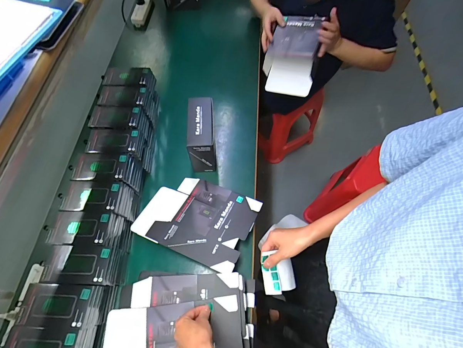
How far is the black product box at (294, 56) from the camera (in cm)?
86.5
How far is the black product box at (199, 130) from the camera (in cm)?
74.0
